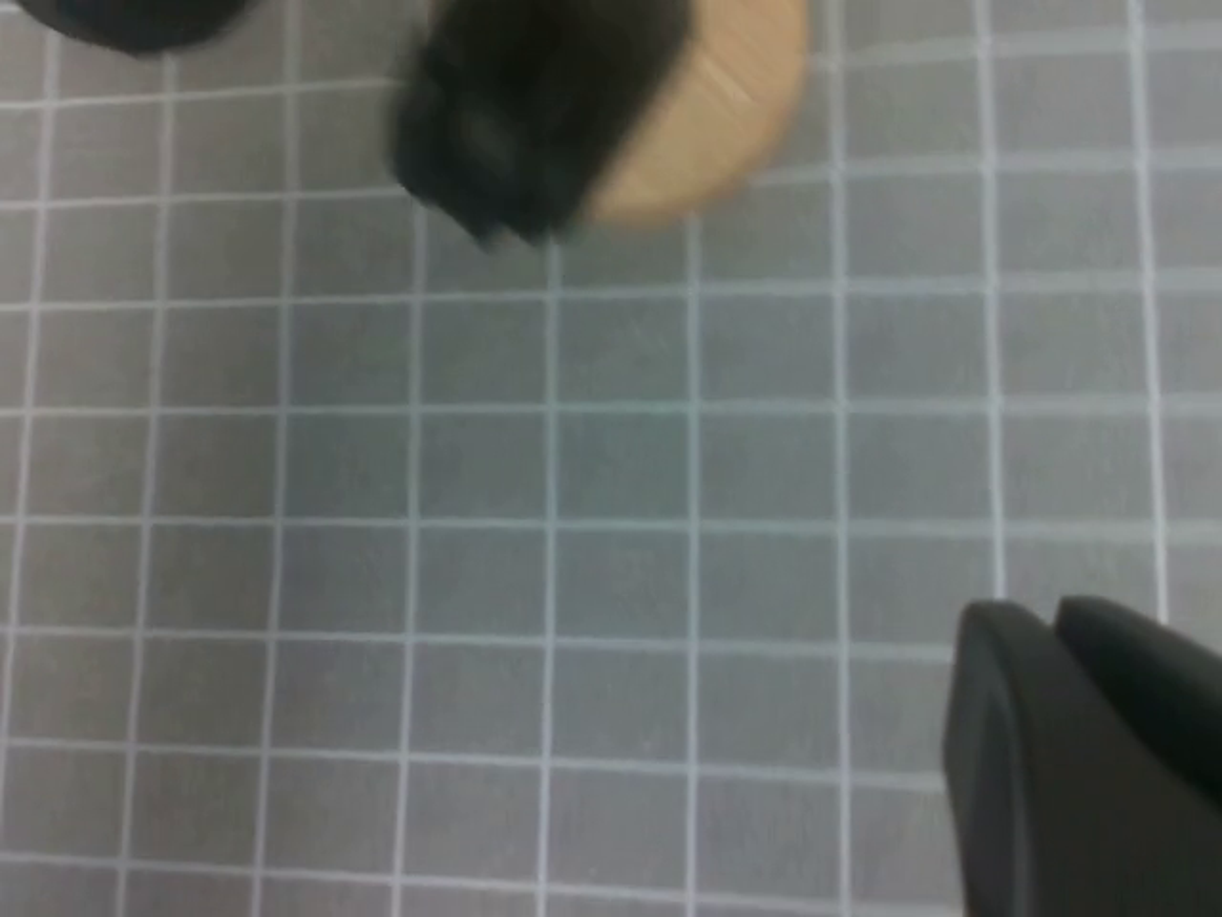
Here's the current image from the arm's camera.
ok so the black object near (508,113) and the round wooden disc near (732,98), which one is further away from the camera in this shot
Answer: the round wooden disc
